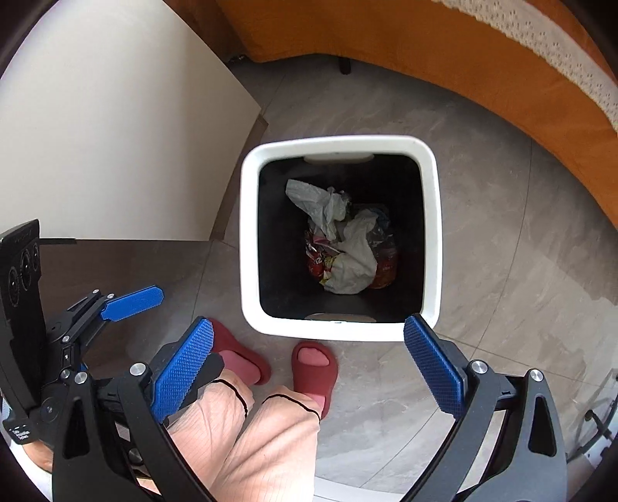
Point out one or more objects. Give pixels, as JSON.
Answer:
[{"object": "white cabinet panel", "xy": [97, 135]}]

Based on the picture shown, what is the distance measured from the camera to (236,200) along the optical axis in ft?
1.904

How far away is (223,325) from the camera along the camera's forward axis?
0.603m

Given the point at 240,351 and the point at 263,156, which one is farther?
the point at 240,351

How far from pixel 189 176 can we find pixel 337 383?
57.4 centimetres

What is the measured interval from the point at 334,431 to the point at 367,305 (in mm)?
487

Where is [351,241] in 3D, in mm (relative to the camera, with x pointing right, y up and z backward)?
(72, 20, -391)

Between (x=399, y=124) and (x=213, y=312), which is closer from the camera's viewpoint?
(x=399, y=124)

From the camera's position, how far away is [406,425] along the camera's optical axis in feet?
1.620

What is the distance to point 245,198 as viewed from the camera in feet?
0.824

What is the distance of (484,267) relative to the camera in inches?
17.76

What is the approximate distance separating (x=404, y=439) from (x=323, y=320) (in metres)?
0.597

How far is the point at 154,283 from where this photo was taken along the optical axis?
0.664 metres

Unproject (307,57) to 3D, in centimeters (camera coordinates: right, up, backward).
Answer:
(-0.2, 58.5, -52.9)

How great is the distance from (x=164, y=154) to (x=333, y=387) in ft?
1.987

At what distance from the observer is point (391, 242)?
15.40 inches

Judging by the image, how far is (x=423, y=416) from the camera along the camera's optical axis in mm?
483

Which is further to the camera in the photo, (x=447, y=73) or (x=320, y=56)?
(x=320, y=56)
